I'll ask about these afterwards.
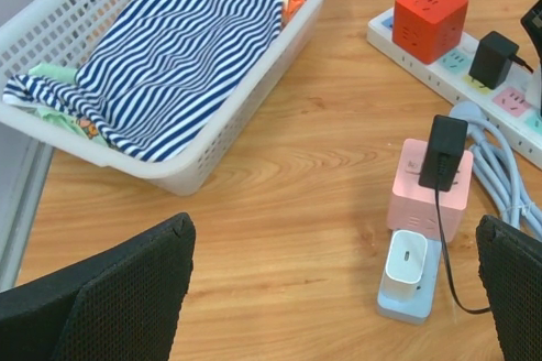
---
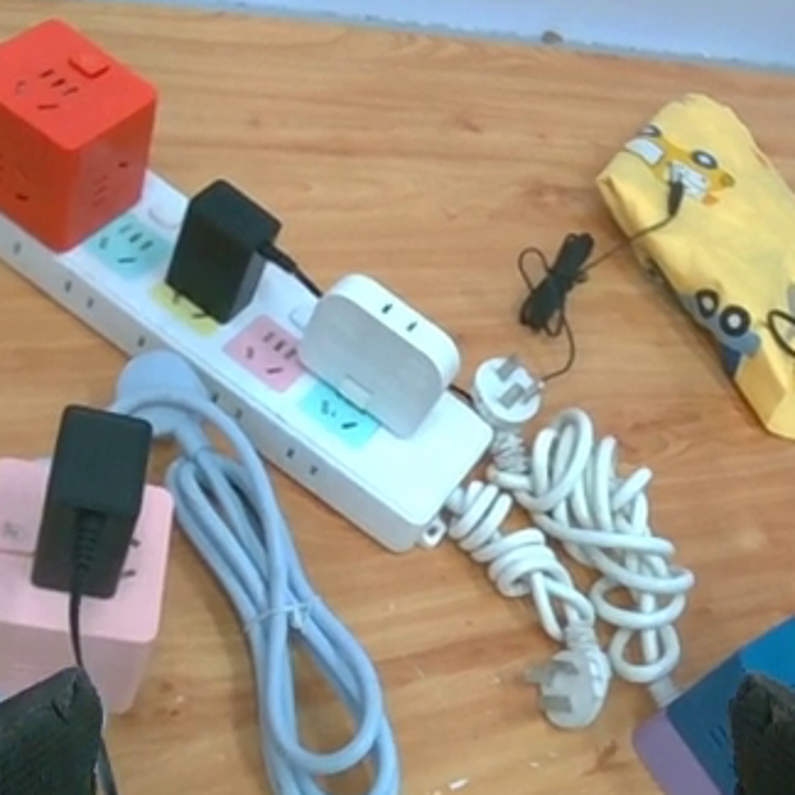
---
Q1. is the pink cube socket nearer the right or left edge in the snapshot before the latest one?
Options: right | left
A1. right

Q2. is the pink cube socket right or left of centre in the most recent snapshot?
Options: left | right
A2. left

